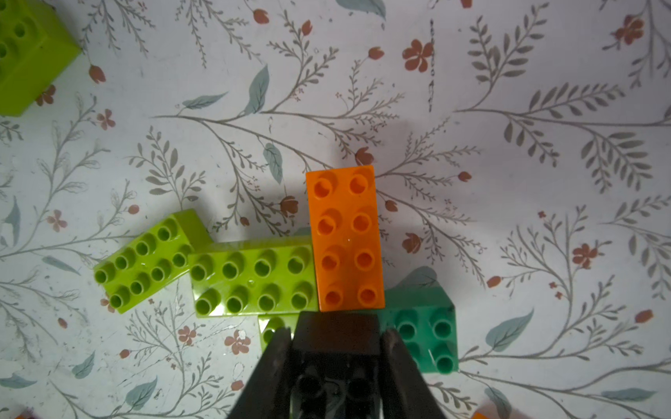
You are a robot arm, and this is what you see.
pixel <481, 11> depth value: 13.8 cm
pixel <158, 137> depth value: 16.6 cm
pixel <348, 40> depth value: 14.7 cm
